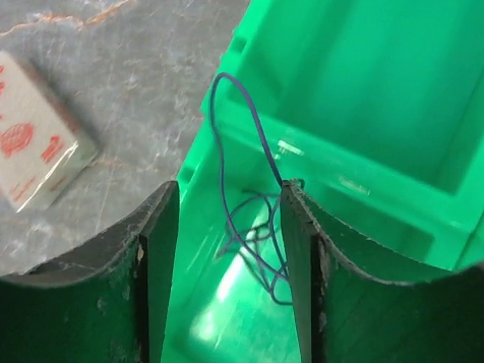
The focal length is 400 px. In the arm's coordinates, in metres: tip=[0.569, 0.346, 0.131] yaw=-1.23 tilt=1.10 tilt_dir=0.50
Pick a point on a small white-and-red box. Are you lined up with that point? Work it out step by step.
Small white-and-red box: pixel (31, 142)
Going straight down, the gripper lands at: (281, 203)
Error right in the picture ≈ -0.177 m
Error up in the picture ≈ 0.047 m
Picture right, in the arm's axes = (cos(yaw), sin(yaw)) = (cos(-1.23), sin(-1.23)) = (0.334, -0.942)
Picture up, in the arm's axes = (-sin(yaw), cos(yaw)) = (0.942, 0.334)
Move = error right × picture right + error up × picture up = -0.177 × (0.334, -0.942) + 0.047 × (0.942, 0.334) = (-0.015, 0.182) m
Target = tip + move = (0.569, 0.346) + (-0.015, 0.182) = (0.554, 0.528) m
Distance to move = √((-0.015)² + 0.182²) = 0.183 m
Lined up (within 0.02 m)? 0.183 ≥ 0.02, so no
